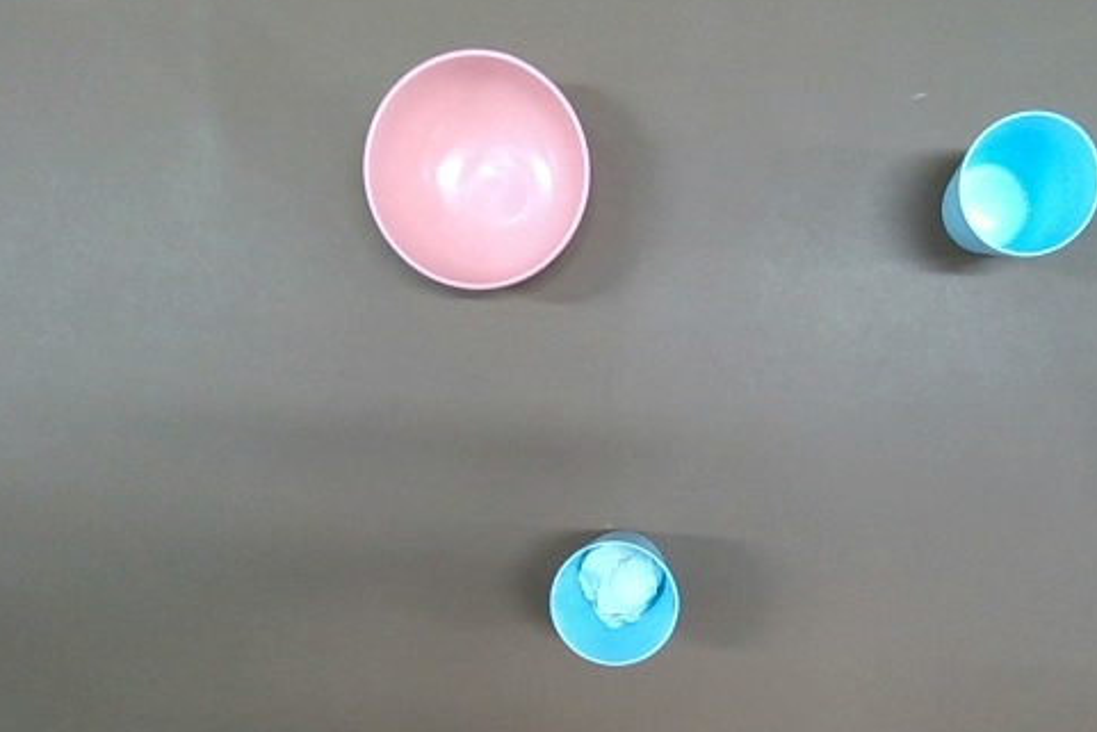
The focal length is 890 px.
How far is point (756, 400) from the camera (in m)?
0.578
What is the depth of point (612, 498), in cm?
59.3
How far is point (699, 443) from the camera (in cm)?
58.4
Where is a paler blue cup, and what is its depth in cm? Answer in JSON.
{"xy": [1025, 192], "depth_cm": 54.0}
